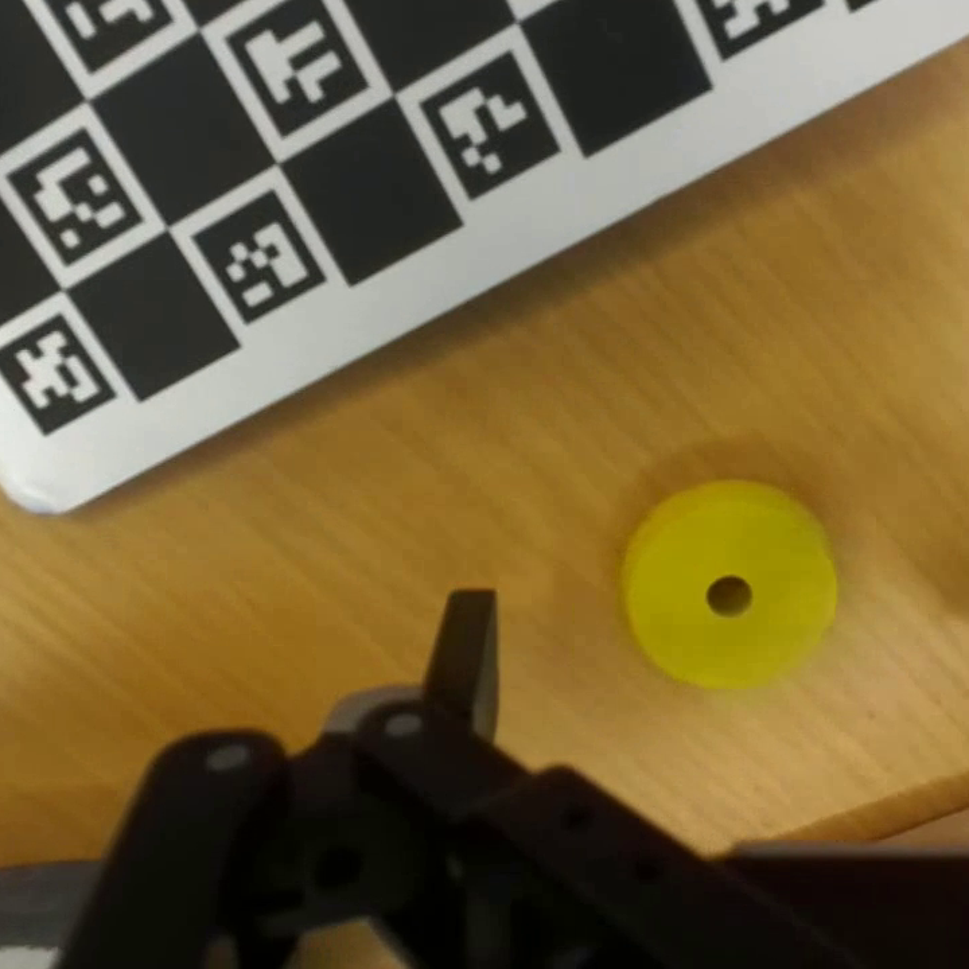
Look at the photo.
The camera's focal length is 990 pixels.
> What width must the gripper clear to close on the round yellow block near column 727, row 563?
35 mm
